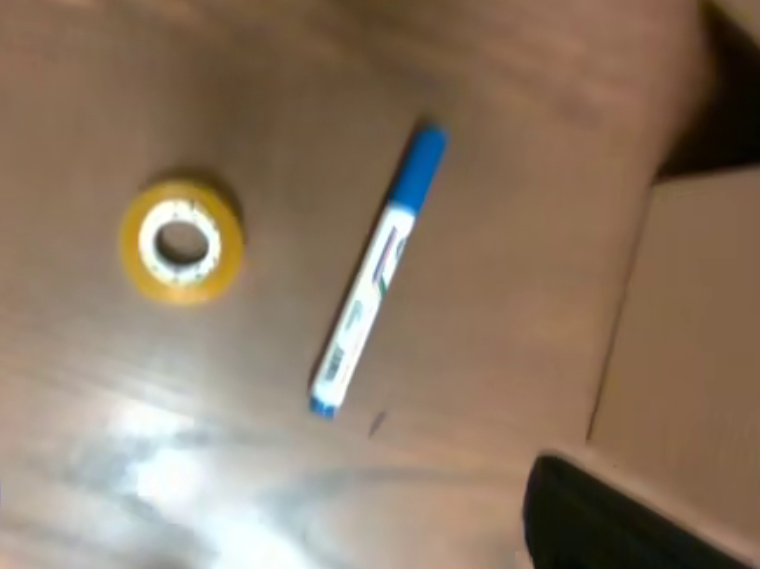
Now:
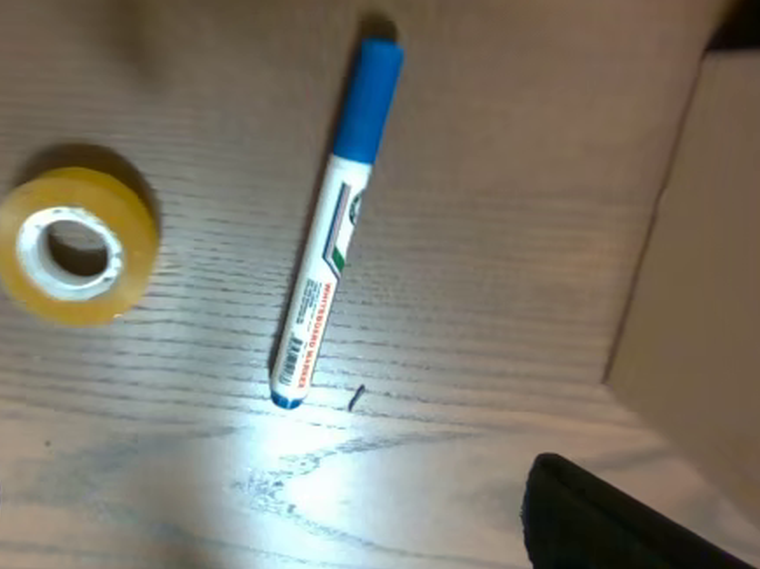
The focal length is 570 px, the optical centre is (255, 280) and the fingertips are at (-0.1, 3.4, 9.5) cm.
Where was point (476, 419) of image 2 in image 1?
[479, 463]
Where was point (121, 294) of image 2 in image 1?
[209, 283]
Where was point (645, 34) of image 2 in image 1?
[611, 164]
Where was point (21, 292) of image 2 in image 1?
[132, 268]
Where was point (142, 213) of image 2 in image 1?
[236, 226]
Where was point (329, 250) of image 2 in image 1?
[376, 278]
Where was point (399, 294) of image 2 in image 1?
[424, 330]
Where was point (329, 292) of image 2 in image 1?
[371, 314]
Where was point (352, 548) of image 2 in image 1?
out of view
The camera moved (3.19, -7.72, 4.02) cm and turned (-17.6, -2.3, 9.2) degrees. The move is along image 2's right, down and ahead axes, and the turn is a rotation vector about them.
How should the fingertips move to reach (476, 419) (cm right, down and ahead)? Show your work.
In image 1: (479, 463)
Lens distortion: small
Without the rotation = (479, 463) rotated by (17.6, 2.3, -9.2) degrees = (509, 246)
Shift in y = 246 - 419 = -173 px
Pixels from centre = 246 - 280 = -34 px
Depth = (focal length * move down - pixels from centre * move ahead) / shift = (570 * (-7.72) - (-34) * 4.02) / (-173) = (-4400.4 - (-136.68)) / (-173) = -4263.72 / (-173) = 24.6 cm
Right of the camera = (x - centre x) * depth / focal length = (476 - 255) * 24.6 / 570 = 9.5 cm
Down from the camera = (y - centre y) * depth / focal length = (419 - 280) * 24.6 / 570 = 6.0 cm
Offset = (right, down, depth) - fingertips = (9.5, 6.0, 24.6) - (-0.1, 3.4, 9.5) = (9.6, 2.6, 15.1) cm
Between the fingers? no
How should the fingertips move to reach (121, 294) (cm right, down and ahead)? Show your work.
In image 1: (209, 283)
Lens distortion: small
Without the rotation = (209, 283) rotated by (17.6, 2.3, -9.2) degrees = (217, 109)
Shift in y = 109 - 294 = -185 px
Pixels from centre = 109 - 280 = -171 px
Depth = (focal length * move down - pixels from centre * move ahead) / shift = (570 * (-7.72) - (-171) * 4.02) / (-185) = (-4400.4 - (-687.42)) / (-185) = -3712.98 / (-185) = 20.1 cm
Right of the camera = (x - centre x) * depth / focal length = (121 - 255) * 20.1 / 570 = -4.7 cm
Down from the camera = (y - centre y) * depth / focal length = (294 - 280) * 20.1 / 570 = 0.5 cm
Offset = (right, down, depth) - fingertips = (-4.7, 0.5, 20.1) - (-0.1, 3.4, 9.5) = (-4.6, -2.9, 10.6) cm
Between the fingers? no
